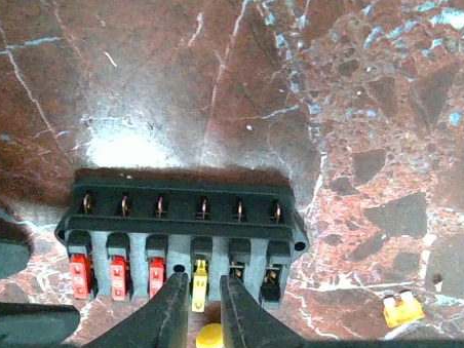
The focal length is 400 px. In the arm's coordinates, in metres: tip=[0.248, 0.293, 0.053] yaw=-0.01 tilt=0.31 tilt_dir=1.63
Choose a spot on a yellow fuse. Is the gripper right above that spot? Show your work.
Yellow fuse: at (200, 277)
Going straight down, the gripper lands at: (193, 265)
Error right in the image ≈ 0.003 m
Error up in the image ≈ -0.004 m
Image right, in the arm's axes = (cos(yaw), sin(yaw)) = (cos(-0.01), sin(-0.01)) = (1.000, -0.010)
Image up, in the arm's axes = (-sin(yaw), cos(yaw)) = (0.010, 1.000)
Move = error right × image right + error up × image up = 0.003 × (1.000, -0.010) + (-0.004) × (0.010, 1.000) = (0.003, -0.004) m
Goal = tip + move = (0.248, 0.293) + (0.003, -0.004) = (0.251, 0.289) m
Distance to move = √(0.003² + (-0.004)²) = 0.005 m
Lined up (within 0.02 m)? 0.005 < 0.02, so yes
